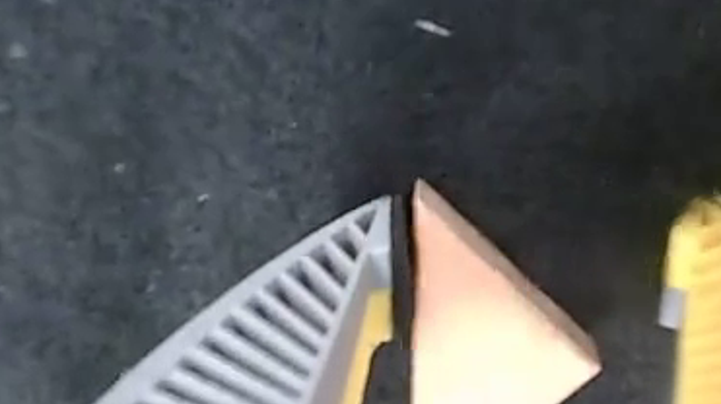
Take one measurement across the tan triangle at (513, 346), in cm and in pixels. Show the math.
Real size ~ 2.4 cm
Endpoints: (411, 346), (595, 346)
Size in the image = 595 - 411 = 184 px
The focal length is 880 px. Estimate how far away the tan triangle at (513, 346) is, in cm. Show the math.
Distance from the camera = focal length * real size / size in the image = 880 * 2.4 / 184 = 11.5 cm
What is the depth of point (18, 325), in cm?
11.7
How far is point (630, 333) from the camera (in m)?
0.118
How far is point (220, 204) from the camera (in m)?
0.111
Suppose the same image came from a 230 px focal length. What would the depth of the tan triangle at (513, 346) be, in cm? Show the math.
Distance from the camera = focal length * real size / size in the image = 230 * 2.4 / 184 = 3.0 cm
